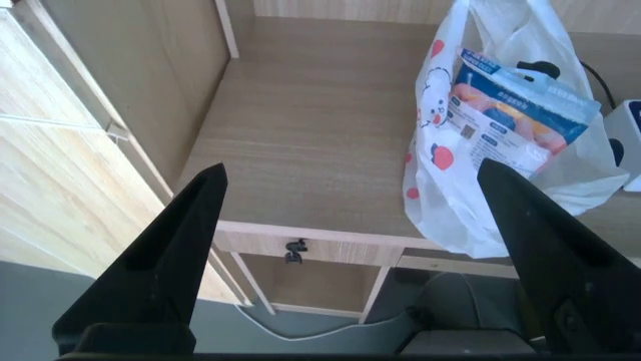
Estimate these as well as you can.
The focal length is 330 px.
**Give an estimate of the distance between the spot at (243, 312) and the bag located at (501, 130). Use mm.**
927 millimeters

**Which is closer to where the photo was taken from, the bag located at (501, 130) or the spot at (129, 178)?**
the bag located at (501, 130)

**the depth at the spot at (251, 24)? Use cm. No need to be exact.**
65 centimeters

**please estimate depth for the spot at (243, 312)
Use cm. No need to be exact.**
104 centimeters

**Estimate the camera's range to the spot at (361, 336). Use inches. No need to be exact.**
39 inches

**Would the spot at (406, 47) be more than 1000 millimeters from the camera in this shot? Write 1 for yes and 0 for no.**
0

